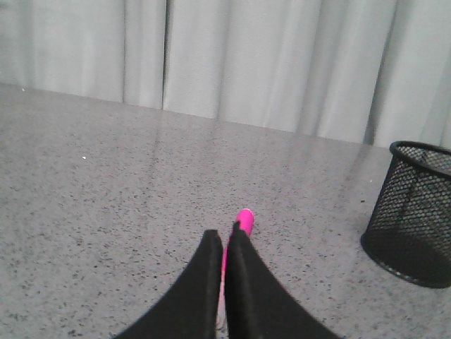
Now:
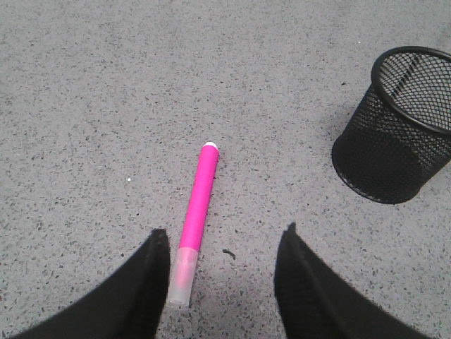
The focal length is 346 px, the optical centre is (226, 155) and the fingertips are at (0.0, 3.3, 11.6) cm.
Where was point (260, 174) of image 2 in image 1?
[293, 244]
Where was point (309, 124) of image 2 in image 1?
[335, 220]
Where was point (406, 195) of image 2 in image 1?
[442, 282]
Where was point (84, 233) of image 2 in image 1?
[120, 254]
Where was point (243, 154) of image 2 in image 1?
[276, 228]
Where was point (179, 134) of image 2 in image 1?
[217, 206]
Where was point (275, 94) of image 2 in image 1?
[302, 197]
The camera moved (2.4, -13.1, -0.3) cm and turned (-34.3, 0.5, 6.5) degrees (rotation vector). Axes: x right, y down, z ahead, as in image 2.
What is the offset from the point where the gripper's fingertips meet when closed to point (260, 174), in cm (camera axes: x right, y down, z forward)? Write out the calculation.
Match in image 1: (293, 244)
Lens distortion: small
Without the rotation = (293, 244) rotated by (34.3, -0.5, -6.5) degrees = (290, 22)
Disparity in y = 22 − 174 = -152 px
Pixels from centre = 22 − 155 = -133 px
Depth = (focal length × move down − pixels from centre × move ahead) / disparity = (346 × (-13.1) − (-133) × (-0.3)) / (-152) = (-4532.6 − 39.9) / (-152) = -4572.5 / (-152) = 30.1 cm
Right of the camera = (x − centre x) × depth / focal length = (260 − 226) × 30.1 / 346 = 3.0 cm
Down from the camera = (y − centre y) × depth / focal length = (174 − 155) × 30.1 / 346 = 1.7 cm
From the fingertips = (right, down, depth) − fingertips = (3.0, 1.7, 30.1) − (0.0, 3.3, 11.6) = (3.0, -1.6, 18.5) cm
Is that point where the fingertips would close? no
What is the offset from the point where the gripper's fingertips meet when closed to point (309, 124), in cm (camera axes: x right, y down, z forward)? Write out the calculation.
Match in image 1: (335, 220)
Lens distortion: small
Without the rotation = (335, 220) rotated by (34.3, -0.5, -6.5) degrees = (335, -11)
Disparity in y = -11 − 124 = -135 px
Pixels from centre = -11 − 155 = -166 px
Depth = (focal length × move down − pixels from centre × move ahead) / disparity = (346 × (-13.1) − (-166) × (-0.3)) / (-135) = (-4532.6 − 49.8) / (-135) = -4582.4 / (-135) = 33.9 cm
Right of the camera = (x − centre x) × depth / focal length = (309 − 226) × 33.9 / 346 = 8.1 cm
Down from the camera = (y − centre y) × depth / focal length = (124 − 155) × 33.9 / 346 = -3.0 cm
From the fingertips = (right, down, depth) − fingertips = (8.1, -3.0, 33.9) − (0.0, 3.3, 11.6) = (8.1, -6.3, 22.3) cm
Is that point where the fingertips would close? no
